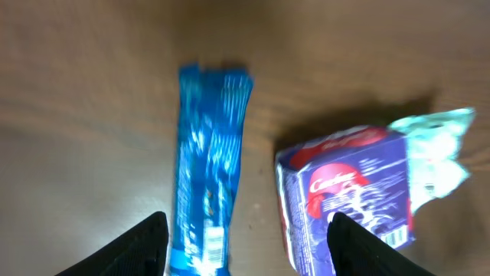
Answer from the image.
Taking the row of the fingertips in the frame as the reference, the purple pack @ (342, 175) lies above it.
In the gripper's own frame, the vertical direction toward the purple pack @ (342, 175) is down.
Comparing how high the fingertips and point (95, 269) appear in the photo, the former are higher.
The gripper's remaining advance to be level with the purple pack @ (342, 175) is 99 mm.
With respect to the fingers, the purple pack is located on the right.
